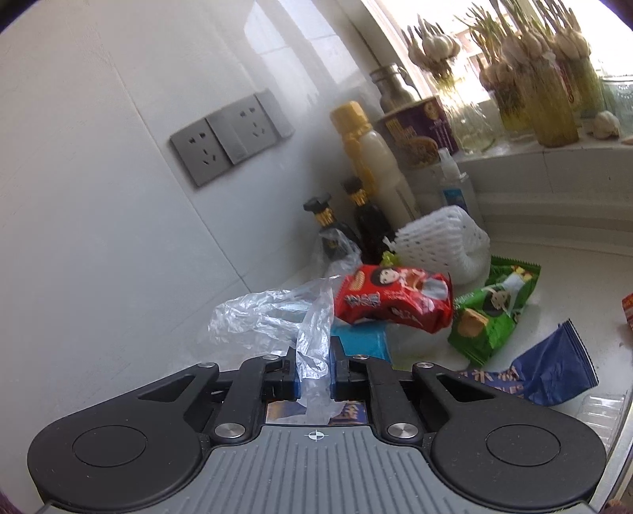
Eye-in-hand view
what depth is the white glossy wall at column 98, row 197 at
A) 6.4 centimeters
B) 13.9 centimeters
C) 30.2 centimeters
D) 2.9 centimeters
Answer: C) 30.2 centimeters
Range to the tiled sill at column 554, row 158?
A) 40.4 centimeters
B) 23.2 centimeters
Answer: B) 23.2 centimeters
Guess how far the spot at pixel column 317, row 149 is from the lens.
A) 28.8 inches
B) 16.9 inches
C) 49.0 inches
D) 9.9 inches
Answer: B) 16.9 inches
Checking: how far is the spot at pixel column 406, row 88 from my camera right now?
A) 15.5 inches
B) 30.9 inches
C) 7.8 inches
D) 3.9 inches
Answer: A) 15.5 inches
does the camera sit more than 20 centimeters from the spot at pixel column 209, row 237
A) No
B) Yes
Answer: B) Yes
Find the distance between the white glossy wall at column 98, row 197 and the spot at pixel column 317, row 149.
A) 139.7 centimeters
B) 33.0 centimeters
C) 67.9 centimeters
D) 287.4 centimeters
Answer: B) 33.0 centimeters
